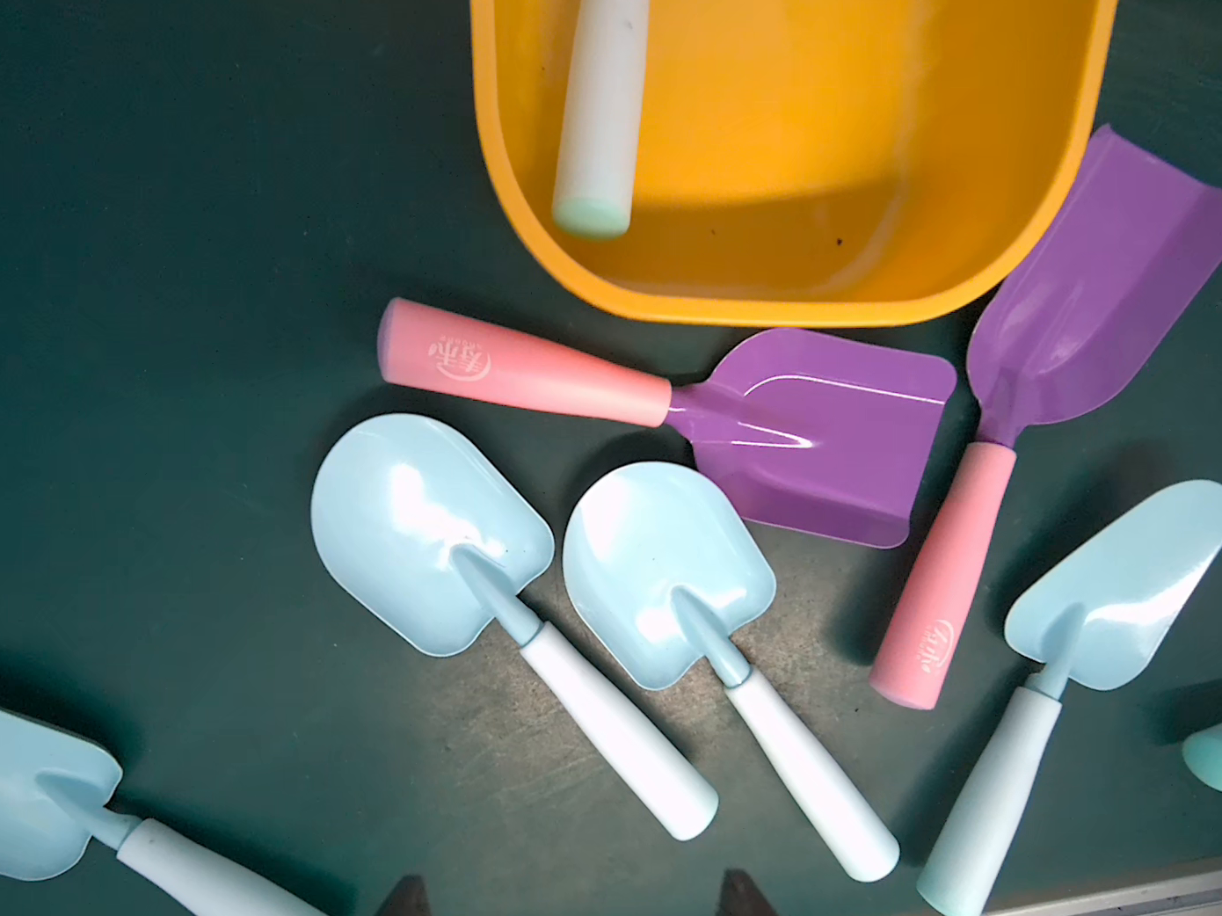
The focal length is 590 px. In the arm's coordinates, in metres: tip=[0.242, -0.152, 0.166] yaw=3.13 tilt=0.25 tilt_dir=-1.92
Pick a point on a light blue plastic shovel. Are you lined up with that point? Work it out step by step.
Light blue plastic shovel: pixel (1091, 621)
Going straight down, the gripper lands at: (546, 570)
Offset right in the picture ~ 0.242 m
Offset up in the picture ~ -0.027 m
Picture right, in the arm's axes = (cos(yaw), sin(yaw)) = (cos(3.13), sin(3.13)) = (-1.000, 0.012)
Picture up, in the arm's axes = (-sin(yaw), cos(yaw)) = (-0.012, -1.000)
Move = offset right * picture right + offset up * picture up = 0.242 * (-1.000, 0.012) + (-0.027) * (-0.012, -1.000) = (-0.242, 0.030) m
Goal = tip + move = (0.242, -0.152) + (-0.242, 0.030) = (0.000, -0.122) m
Length of the move = sqrt((-0.242)**2 + 0.030**2) = 0.244 m
Lined up (within 0.02 m)? 0.244 >= 0.02, so no
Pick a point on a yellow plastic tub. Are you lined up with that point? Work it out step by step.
Yellow plastic tub: pixel (869, 116)
Going straight down, the gripper lands at: (546, 570)
Offset right in the picture ~ 0.117 m
Offset up in the picture ~ 0.156 m
Picture right, in the arm's axes = (cos(yaw), sin(yaw)) = (cos(3.13), sin(3.13)) = (-1.000, 0.012)
Picture up, in the arm's axes = (-sin(yaw), cos(yaw)) = (-0.012, -1.000)
Move = offset right * picture right + offset up * picture up = 0.117 * (-1.000, 0.012) + 0.156 * (-0.012, -1.000) = (-0.119, -0.155) m
Goal = tip + move = (0.242, -0.152) + (-0.119, -0.155) = (0.123, -0.307) m
Length of the move = sqrt((-0.119)**2 + (-0.155)**2) = 0.195 m
Lined up (within 0.02 m)? 0.195 >= 0.02, so no
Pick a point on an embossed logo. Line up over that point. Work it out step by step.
Embossed logo: pixel (458, 358)
Going straight down, the gripper lands at: (546, 570)
Offset right in the picture ~ -0.030 m
Offset up in the picture ~ 0.077 m
Picture right, in the arm's axes = (cos(yaw), sin(yaw)) = (cos(3.13), sin(3.13)) = (-1.000, 0.012)
Picture up, in the arm's axes = (-sin(yaw), cos(yaw)) = (-0.012, -1.000)
Move = offset right * picture right + offset up * picture up = -0.030 * (-1.000, 0.012) + 0.077 * (-0.012, -1.000) = (0.029, -0.077) m
Goal = tip + move = (0.242, -0.152) + (0.029, -0.077) = (0.271, -0.229) m
Length of the move = sqrt(0.029**2 + (-0.077)**2) = 0.082 m
Lined up before the move (within 0.02 m)? 0.082 >= 0.02, so no
